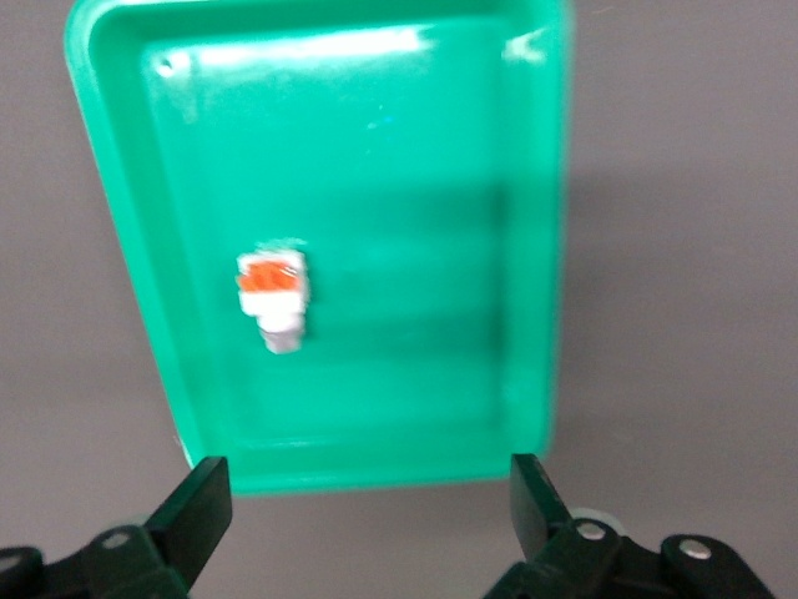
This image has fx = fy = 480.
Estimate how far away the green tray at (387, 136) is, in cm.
28.8
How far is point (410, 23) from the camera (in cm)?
26.9
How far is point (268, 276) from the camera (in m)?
0.296
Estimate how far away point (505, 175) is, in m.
0.302
